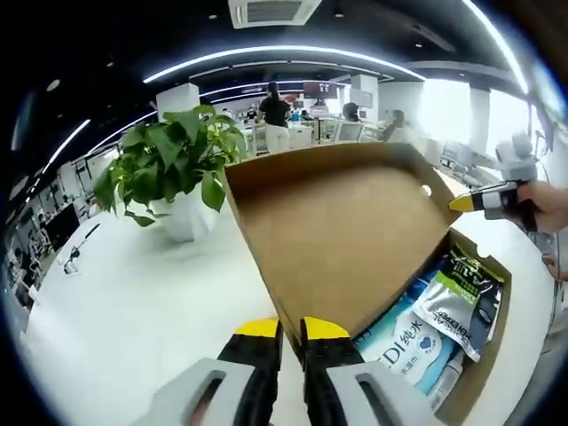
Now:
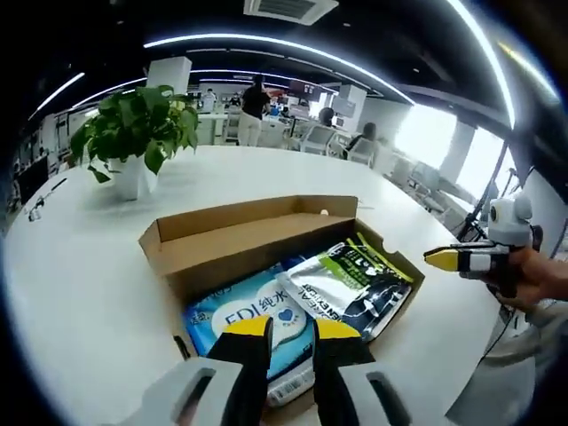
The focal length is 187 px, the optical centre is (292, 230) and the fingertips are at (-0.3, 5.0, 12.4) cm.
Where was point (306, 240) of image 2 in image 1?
[425, 262]
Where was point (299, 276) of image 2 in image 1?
[429, 302]
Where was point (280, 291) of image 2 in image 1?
[415, 321]
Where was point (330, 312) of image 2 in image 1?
[460, 330]
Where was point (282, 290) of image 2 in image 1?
[417, 319]
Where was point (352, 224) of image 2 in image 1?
[449, 236]
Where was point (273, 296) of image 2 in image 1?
[411, 328]
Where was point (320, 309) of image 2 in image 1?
[452, 329]
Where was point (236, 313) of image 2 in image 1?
[382, 356]
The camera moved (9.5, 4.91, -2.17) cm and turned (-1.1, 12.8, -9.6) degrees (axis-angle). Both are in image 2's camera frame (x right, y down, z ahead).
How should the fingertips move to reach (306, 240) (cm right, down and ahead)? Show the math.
Same point in image 1: (425, 262)
Lens distortion: too large to triangulate
Estimated depth ~ 24.8 cm
Right of the camera = (x - centre x) * depth / focal length = (306 - 292) * 24.8 / 187 = 1.9 cm
Down from the camera = (y - centre y) * depth / focal length = (240 - 230) * 24.8 / 187 = 1.3 cm
From the fingertips = (right, down, depth) - fingertips = (1.9, 1.3, 24.8) - (-0.3, 5.0, 12.4) = (2.2, -3.7, 12.4) cm
Between the fingers? no
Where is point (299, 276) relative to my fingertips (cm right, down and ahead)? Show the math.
Same point in image 1: (429, 302)
Lens distortion: too large to triangulate
Estimated depth ~ 21.5 cm
Right of the camera = (x - centre x) * depth / focal length = (299 - 292) * 21.5 / 187 = 0.8 cm
Down from the camera = (y - centre y) * depth / focal length = (276 - 230) * 21.5 / 187 = 5.3 cm
From the fingertips = (right, down, depth) - fingertips = (0.8, 5.3, 21.5) - (-0.3, 5.0, 12.4) = (1.1, 0.3, 9.1) cm
Between the fingers? no
